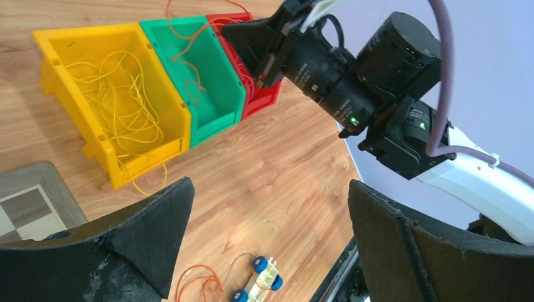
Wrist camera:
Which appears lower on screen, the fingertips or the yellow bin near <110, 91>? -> The fingertips
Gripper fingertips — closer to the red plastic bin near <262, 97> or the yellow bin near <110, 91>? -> The yellow bin
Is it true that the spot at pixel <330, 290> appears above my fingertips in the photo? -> No
